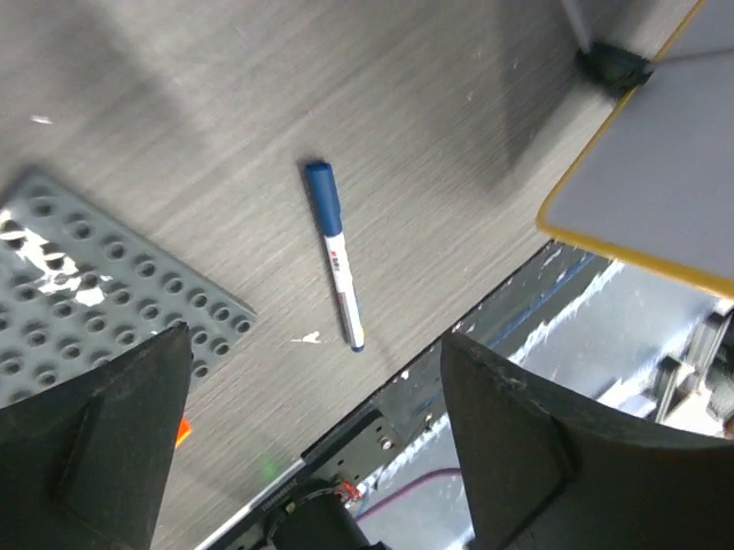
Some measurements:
Is the gap between the fingertips and the blue marker cap at (320, 177) smaller than 6 centimetres?
no
